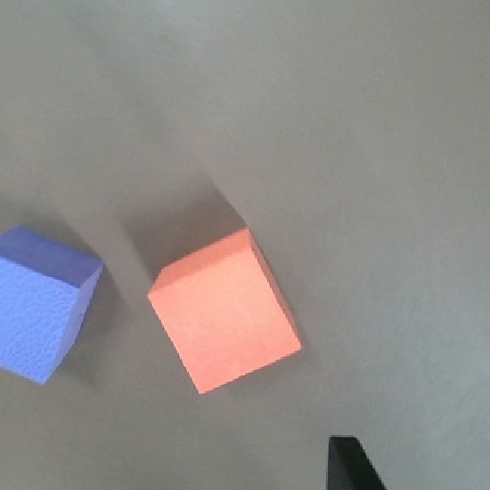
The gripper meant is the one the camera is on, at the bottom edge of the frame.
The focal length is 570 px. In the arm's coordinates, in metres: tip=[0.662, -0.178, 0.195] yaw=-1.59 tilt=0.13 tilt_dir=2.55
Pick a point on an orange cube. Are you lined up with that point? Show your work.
Orange cube: at (226, 310)
Spot straight below the gripper: (195, 320)
Error right in the picture: about 0.016 m
Error up in the picture: about 0.005 m
Picture right, in the arm's axes = (cos(yaw), sin(yaw)) = (cos(-1.59), sin(-1.59)) = (-0.019, -1.000)
Picture up, in the arm's axes = (-sin(yaw), cos(yaw)) = (1.000, -0.019)
Move = error right * picture right + error up * picture up = 0.016 * (-0.019, -1.000) + 0.005 * (1.000, -0.019) = (0.005, -0.016) m
Target = tip + move = (0.662, -0.178) + (0.005, -0.016) = (0.667, -0.194) m
Length of the move = sqrt(0.005^2 + (-0.016)^2) = 0.017 m
Lined up (within 0.02 m)? 0.017 < 0.02, so yes
